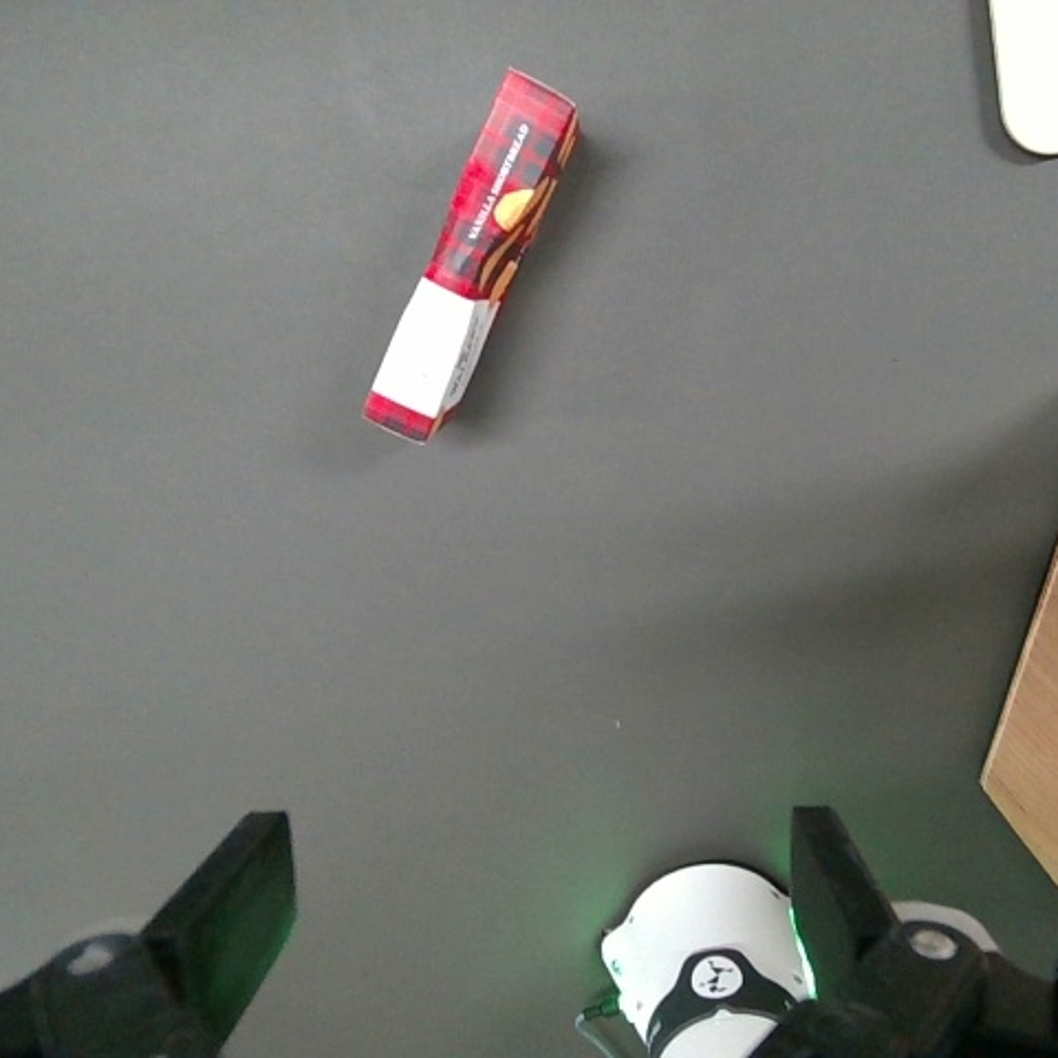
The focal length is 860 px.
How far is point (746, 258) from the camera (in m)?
0.581
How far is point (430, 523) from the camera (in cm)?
63.6
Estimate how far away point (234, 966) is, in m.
0.127
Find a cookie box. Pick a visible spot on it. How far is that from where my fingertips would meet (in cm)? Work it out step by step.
Where the fingertips would meet: pixel (535, 814), depth ≈ 16.3 cm
Cookie box: pixel (472, 254), depth ≈ 48.2 cm
Forward = object depth - fingertip depth = 48.2 - 16.3 = 31.9 cm
Right of the fingertips ≈ -5.9 cm
Down from the fingertips ≈ -21.4 cm
Total distance = √(forward² + right² + down²) = √(31.9² + (-5.9)² + (-21.4)²) = 38.9 cm
